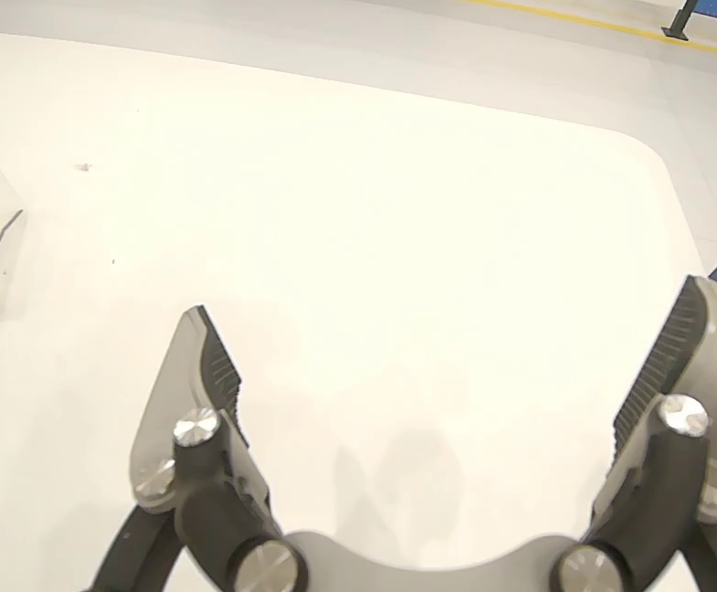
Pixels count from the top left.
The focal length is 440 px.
Query: If I'm looking through this camera, how far away is the spot at column 363, row 72? Answer in centimetres.
Result: 186.5 cm
Query: Out of the spot at column 255, row 29 and the spot at column 85, row 579, which one is the farther away?
Result: the spot at column 255, row 29
Query: Given the spot at column 508, row 51 and the spot at column 541, row 505, return the one closer to the camera.
Result: the spot at column 541, row 505
Query: Tell me the distance between the spot at column 541, row 505 and the spot at column 11, row 507. Answer in centimetres.
Result: 24.5 cm
